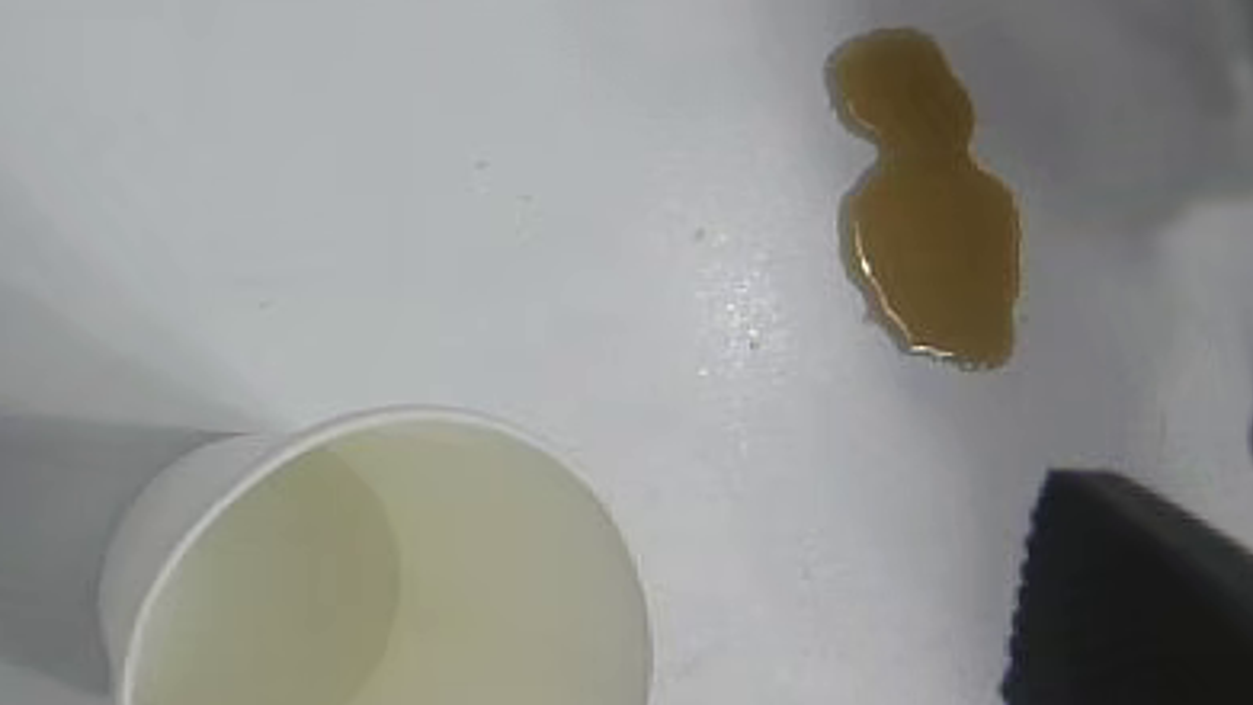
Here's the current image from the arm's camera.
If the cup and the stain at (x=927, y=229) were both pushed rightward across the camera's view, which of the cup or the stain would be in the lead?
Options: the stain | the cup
the stain
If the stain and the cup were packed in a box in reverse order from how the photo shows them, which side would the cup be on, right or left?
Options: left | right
right
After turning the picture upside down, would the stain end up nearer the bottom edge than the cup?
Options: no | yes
yes
